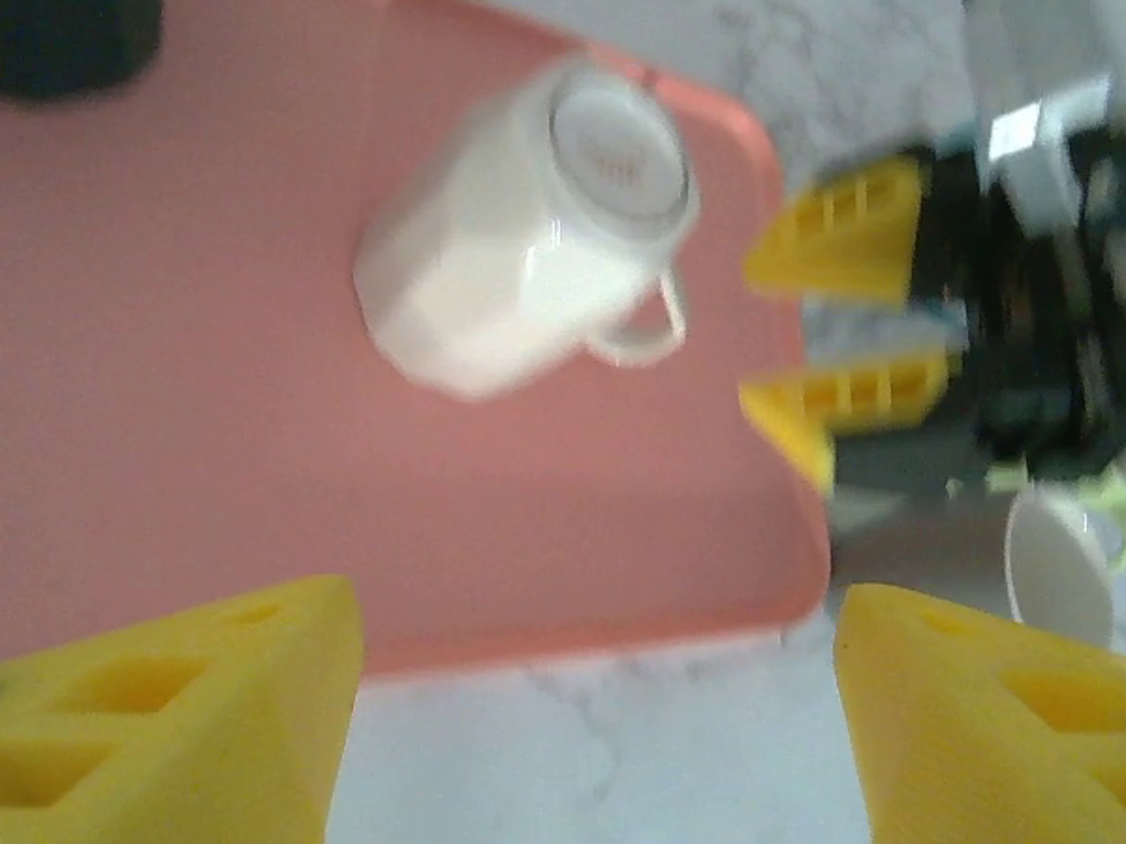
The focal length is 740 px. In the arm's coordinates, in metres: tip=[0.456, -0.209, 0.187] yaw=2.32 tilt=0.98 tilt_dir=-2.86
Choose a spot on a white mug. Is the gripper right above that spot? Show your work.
White mug: at (531, 234)
Spot straight below the gripper: (308, 622)
Offset right in the picture ≈ 0.021 m
Offset up in the picture ≈ 0.096 m
Picture right, in the arm's axes = (cos(yaw), sin(yaw)) = (cos(2.32), sin(2.32)) = (-0.681, 0.732)
Picture up, in the arm's axes = (-sin(yaw), cos(yaw)) = (-0.732, -0.681)
Move = offset right * picture right + offset up * picture up = 0.021 * (-0.681, 0.732) + 0.096 * (-0.732, -0.681) = (-0.085, -0.050) m
New position = tip + move = (0.456, -0.209) + (-0.085, -0.050) = (0.371, -0.259) m
Distance to move = sqrt((-0.085)^2 + (-0.050)^2) = 0.099 m
Lined up (within 0.02 m)? 0.099 >= 0.02, so no
